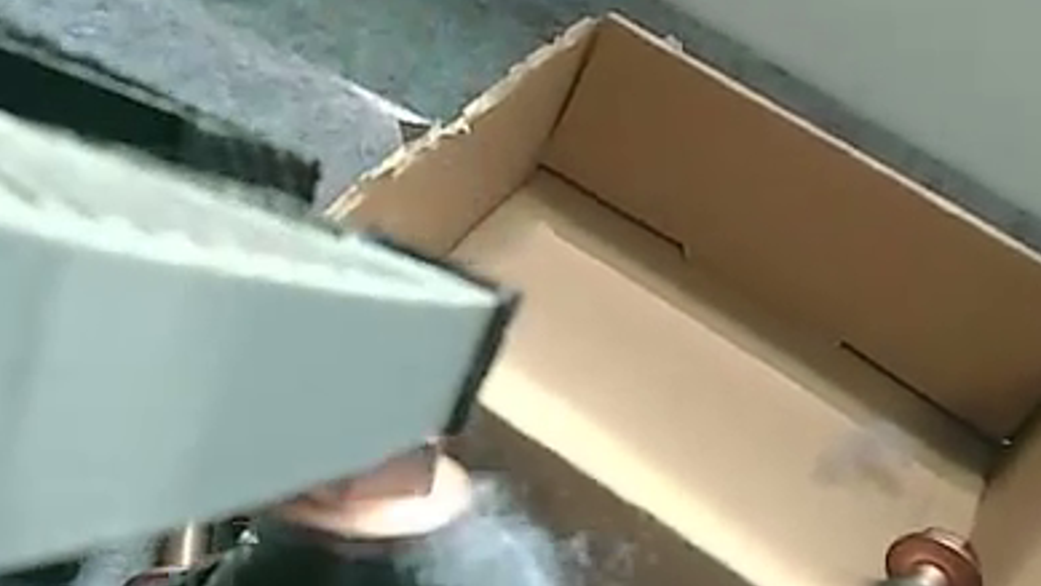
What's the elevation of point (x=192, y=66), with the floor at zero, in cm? Its height is 0.0 centimetres.
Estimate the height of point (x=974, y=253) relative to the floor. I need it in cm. Its height is 4.6 centimetres.
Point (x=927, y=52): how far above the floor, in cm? Its height is 3.0 centimetres.
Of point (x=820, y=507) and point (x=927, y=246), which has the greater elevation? It's point (x=927, y=246).
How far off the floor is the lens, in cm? The camera is at 19.7 centimetres.
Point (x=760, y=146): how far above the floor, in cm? Its height is 4.3 centimetres.
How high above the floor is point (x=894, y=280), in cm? It's 2.9 centimetres up.
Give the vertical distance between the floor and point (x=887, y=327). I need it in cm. It's 1.6 centimetres up.
